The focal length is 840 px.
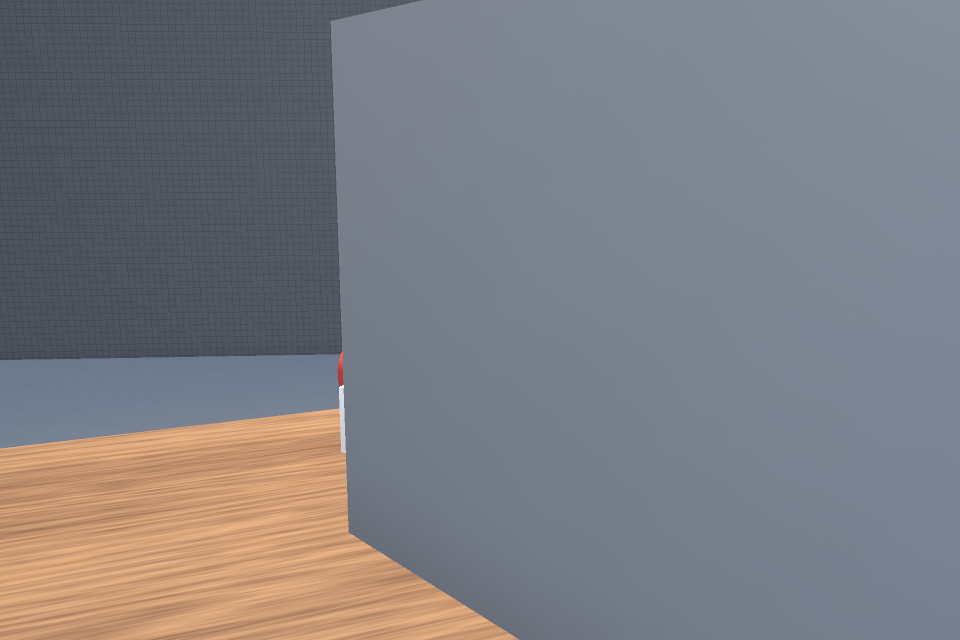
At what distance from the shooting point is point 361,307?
34.5 cm

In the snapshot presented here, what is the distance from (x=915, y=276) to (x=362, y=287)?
21.7cm

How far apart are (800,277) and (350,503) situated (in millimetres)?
239

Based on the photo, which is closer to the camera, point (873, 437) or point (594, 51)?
point (873, 437)

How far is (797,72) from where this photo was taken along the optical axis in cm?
19.1

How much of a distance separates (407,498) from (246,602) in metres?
0.072

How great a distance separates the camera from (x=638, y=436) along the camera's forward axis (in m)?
0.241

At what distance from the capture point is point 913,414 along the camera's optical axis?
0.181 metres

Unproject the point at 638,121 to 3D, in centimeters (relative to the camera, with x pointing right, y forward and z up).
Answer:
(4.3, 22.7, 5.4)

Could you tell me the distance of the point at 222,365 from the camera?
342.2 cm

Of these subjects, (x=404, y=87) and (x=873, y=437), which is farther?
(x=404, y=87)

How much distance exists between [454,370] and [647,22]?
13.8cm

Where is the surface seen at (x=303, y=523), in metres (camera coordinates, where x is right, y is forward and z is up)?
(-0.082, 0.387, -0.094)

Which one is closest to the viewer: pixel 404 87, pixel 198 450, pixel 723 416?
pixel 723 416

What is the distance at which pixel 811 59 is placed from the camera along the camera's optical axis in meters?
0.188

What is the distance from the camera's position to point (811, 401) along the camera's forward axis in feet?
0.653

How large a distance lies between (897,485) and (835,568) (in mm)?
28

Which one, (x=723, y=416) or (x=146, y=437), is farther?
(x=146, y=437)

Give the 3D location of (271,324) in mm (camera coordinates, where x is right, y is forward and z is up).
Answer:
(-888, 3563, -19)

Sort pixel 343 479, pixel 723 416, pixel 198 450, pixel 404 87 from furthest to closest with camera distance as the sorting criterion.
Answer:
pixel 198 450 → pixel 343 479 → pixel 404 87 → pixel 723 416

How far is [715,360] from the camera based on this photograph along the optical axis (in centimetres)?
21.8

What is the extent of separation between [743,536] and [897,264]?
0.081 metres

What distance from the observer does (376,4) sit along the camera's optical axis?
333.8 cm
